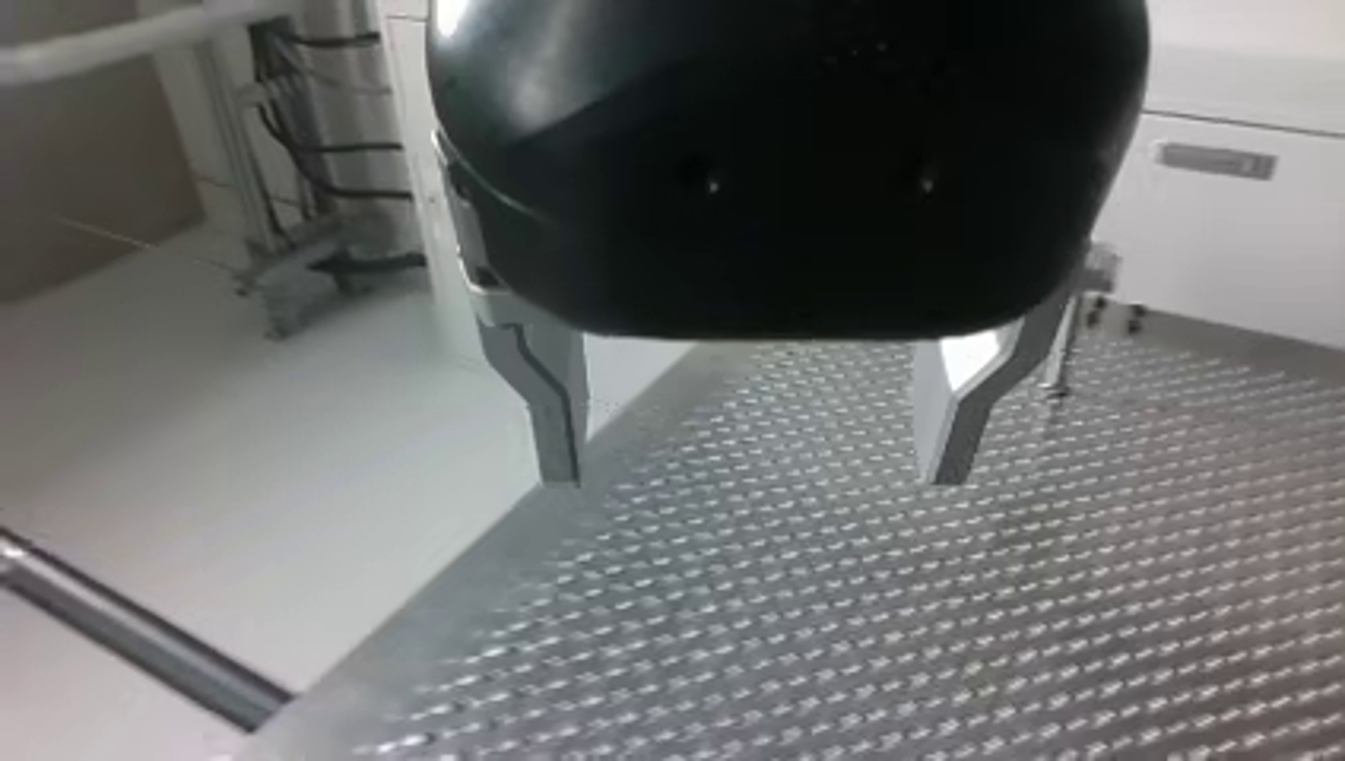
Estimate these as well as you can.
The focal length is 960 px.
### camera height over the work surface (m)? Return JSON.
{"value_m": 0.367}

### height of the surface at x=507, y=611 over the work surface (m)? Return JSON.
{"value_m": 0.000}

